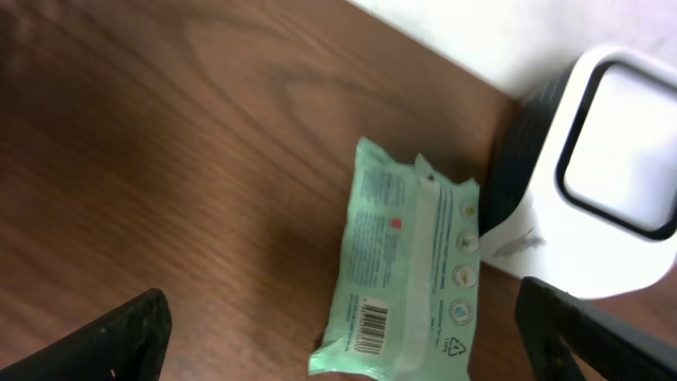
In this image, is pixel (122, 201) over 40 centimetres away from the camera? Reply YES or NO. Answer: NO
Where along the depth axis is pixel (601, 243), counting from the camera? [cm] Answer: 17.0 centimetres
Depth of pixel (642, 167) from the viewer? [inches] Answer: 6.8 inches
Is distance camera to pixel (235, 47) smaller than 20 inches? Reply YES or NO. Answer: YES
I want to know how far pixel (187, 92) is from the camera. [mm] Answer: 219 millimetres
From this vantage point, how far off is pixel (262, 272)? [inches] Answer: 7.5 inches
